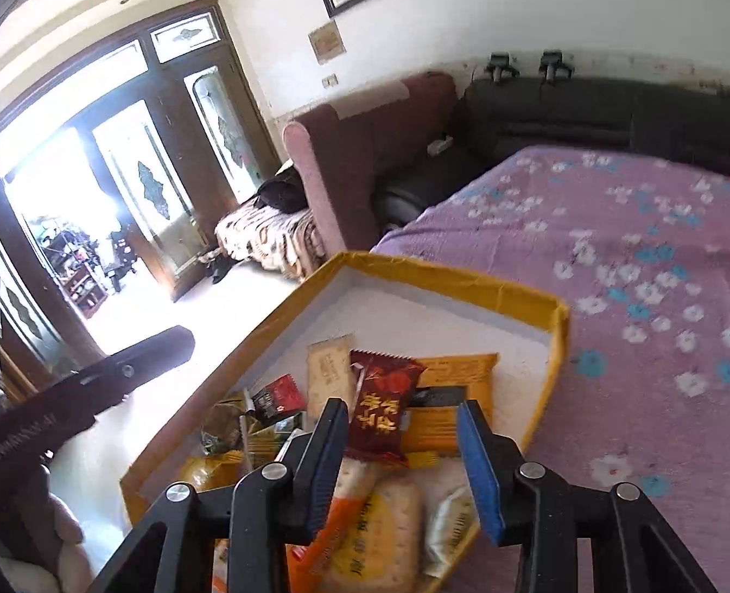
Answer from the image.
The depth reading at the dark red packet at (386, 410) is 174 mm.
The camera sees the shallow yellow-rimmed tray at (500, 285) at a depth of 236 mm.
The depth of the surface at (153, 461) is 217 mm.
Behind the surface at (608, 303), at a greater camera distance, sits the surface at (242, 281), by 2133 mm.
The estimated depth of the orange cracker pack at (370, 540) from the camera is 142 mm.
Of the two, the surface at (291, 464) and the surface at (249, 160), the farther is the surface at (249, 160).
